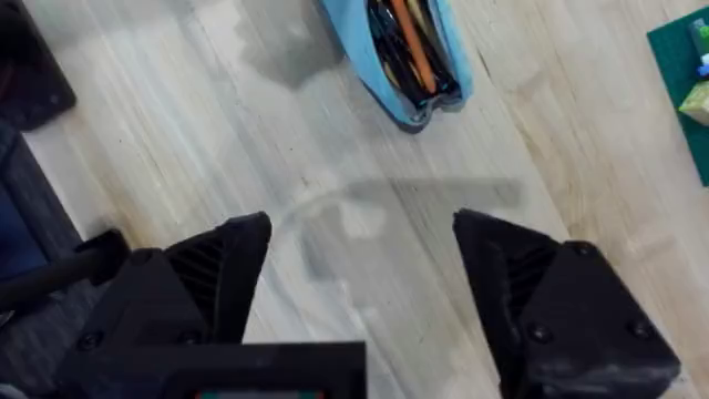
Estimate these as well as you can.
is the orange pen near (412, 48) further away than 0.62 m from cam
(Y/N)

N

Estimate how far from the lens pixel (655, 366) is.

8.9 cm

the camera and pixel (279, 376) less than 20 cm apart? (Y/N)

Y

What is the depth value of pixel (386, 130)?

40.3 cm

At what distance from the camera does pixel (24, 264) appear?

127.1 cm

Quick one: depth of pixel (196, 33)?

40.2 cm

